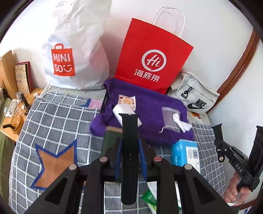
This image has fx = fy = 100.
What depth would a depth sensor at the camera report for the black watch strap near 129,148?
A: 163 millimetres
B: 108 millimetres
C: 246 millimetres
D: 371 millimetres
B
What distance is the purple towel near 151,105 from the camera at?
A: 178 millimetres
B: 861 millimetres
C: 1894 millimetres
D: 391 millimetres
D
Is the spot at pixel 89,68 more in the foreground than the white Miniso bag near 74,54?
A: Yes
B: No
B
